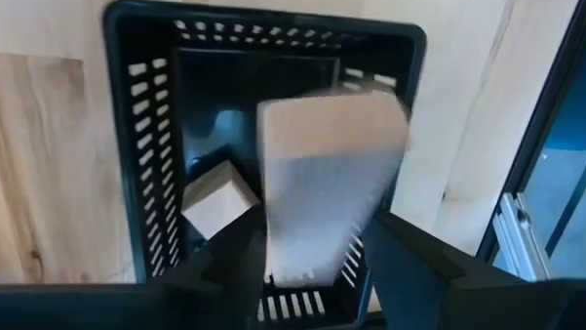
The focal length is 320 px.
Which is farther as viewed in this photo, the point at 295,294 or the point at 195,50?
the point at 295,294

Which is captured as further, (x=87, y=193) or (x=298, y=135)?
(x=87, y=193)

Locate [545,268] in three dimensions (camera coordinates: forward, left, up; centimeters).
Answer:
(22.6, -18.1, -7.4)

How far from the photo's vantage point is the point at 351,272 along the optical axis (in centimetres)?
17.7

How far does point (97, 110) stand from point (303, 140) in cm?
13.2

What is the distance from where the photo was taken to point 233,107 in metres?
0.166

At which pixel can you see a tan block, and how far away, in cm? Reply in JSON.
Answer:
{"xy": [328, 182], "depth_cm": 7.7}

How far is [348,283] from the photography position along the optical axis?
0.180 metres

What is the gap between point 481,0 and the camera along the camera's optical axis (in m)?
0.178

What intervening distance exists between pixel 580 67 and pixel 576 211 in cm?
185.4

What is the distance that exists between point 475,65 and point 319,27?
0.130 meters

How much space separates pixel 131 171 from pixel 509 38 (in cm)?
22.1

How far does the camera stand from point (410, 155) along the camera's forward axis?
207mm

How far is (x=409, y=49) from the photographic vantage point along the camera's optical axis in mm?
124

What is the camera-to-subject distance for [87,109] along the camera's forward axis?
151mm

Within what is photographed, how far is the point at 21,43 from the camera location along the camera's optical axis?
13.5 centimetres

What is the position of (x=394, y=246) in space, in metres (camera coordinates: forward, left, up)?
(0.079, -0.025, -0.020)

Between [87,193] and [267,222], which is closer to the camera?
[267,222]
